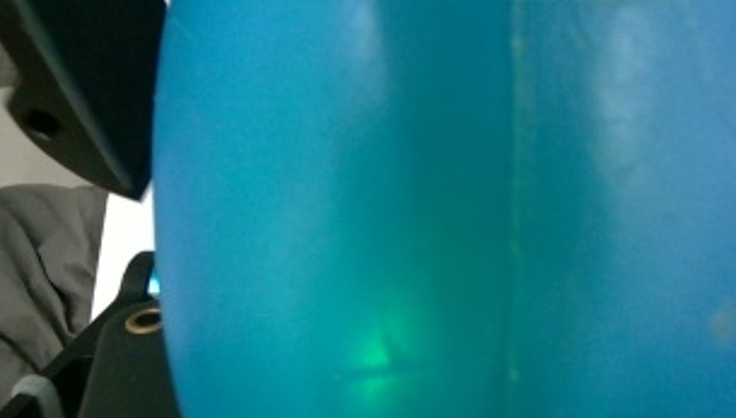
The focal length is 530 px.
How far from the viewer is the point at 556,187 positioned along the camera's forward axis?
48mm

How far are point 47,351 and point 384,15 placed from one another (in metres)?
0.397

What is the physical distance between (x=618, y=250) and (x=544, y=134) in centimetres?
1.3

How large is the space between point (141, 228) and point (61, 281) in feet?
0.278

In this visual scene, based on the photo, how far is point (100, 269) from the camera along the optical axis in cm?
31.4

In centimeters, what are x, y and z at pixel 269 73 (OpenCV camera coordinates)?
(-0.9, -1.2, 4.8)

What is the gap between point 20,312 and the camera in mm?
348

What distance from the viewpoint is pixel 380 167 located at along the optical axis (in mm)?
46

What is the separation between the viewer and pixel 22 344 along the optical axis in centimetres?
35.2

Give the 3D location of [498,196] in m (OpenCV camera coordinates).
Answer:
(0.012, -0.001, 0.047)

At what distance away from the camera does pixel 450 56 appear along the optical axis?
0.046m

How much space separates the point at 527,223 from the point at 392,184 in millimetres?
13

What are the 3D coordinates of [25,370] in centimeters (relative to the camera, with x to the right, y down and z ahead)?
(-23.0, 10.8, 34.8)

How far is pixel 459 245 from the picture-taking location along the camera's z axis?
47 mm

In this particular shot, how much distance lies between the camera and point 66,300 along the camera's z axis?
0.361 m

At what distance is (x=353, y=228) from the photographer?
47 millimetres

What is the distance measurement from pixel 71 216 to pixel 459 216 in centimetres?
40.1
